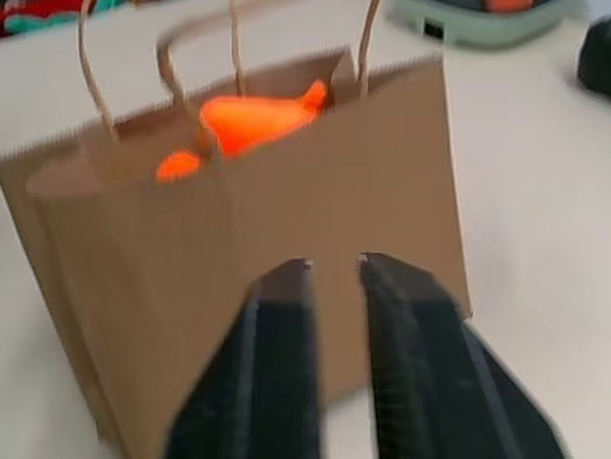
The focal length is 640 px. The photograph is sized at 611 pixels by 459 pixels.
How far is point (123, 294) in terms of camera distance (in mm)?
242

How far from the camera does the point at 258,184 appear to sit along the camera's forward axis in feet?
0.84

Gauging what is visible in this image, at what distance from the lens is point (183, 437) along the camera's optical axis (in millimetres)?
63

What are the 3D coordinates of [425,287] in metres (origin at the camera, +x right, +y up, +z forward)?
(0.015, -0.007, 0.082)

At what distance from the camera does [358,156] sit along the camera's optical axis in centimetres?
28.1

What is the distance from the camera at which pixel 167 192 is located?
0.24 metres

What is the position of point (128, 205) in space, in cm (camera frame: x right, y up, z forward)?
(-6.4, 0.9, 23.1)

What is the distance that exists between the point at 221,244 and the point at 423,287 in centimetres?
17.8

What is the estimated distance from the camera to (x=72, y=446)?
33.4cm

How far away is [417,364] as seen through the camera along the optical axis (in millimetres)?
67

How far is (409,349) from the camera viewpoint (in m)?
0.07

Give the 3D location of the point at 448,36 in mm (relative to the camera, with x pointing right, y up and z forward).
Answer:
(161, 220, 726)

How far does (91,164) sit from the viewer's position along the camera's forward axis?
28.3 cm

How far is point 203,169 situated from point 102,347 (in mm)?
81
